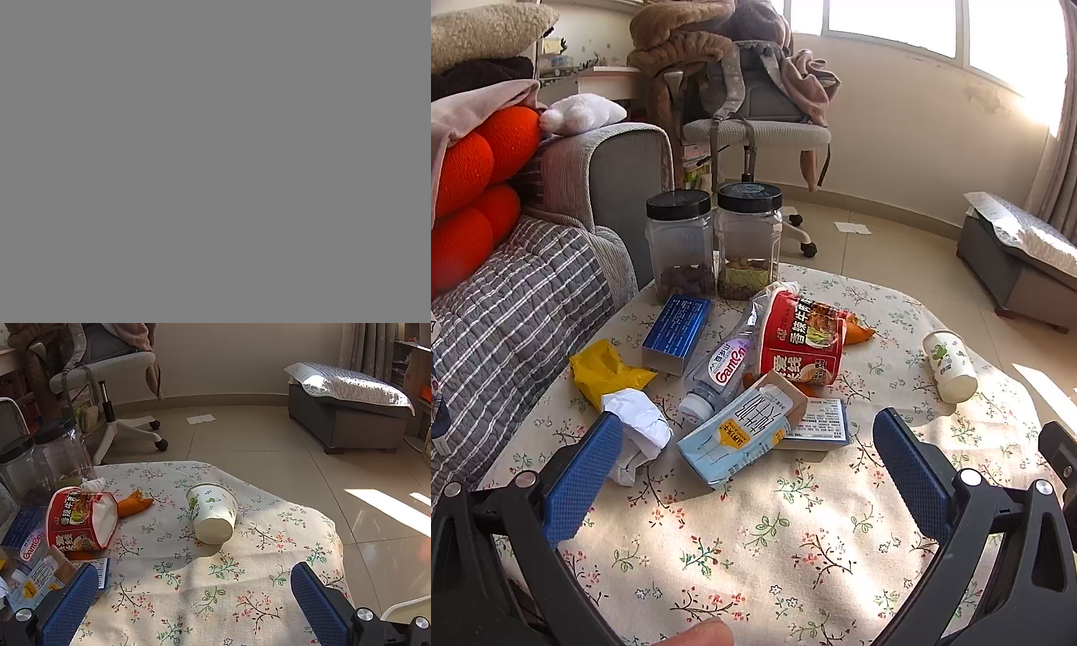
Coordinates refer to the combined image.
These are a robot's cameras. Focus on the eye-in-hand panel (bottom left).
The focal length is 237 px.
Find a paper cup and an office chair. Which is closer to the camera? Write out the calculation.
Paper cup: pixel (213, 512), depth ≈ 31.3 cm
Office chair: pixel (110, 365), depth ≈ 79.0 cm
Compare the depths: 31.3 < 79.0
Answer: paper cup
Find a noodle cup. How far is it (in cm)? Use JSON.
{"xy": [81, 518], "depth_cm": 30.6}
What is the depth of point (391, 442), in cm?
93.9
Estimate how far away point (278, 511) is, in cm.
38.0
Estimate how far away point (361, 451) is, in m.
1.024
